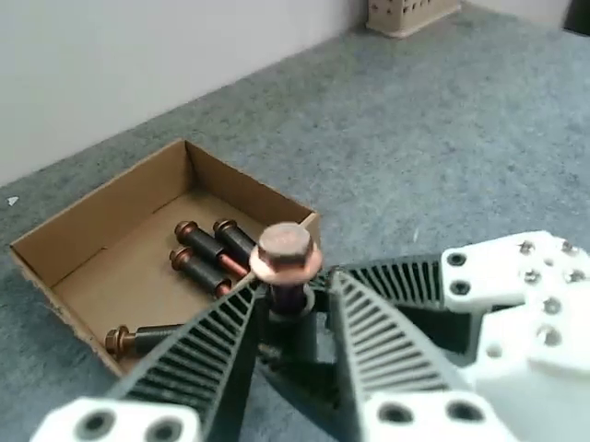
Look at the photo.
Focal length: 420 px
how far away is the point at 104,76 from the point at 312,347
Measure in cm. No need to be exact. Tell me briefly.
Straight line: 39 cm.
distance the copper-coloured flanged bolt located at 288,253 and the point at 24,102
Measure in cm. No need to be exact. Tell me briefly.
About 39 cm, straight-line.
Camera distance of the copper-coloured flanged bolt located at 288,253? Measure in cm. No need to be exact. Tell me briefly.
Estimated at 11 cm.
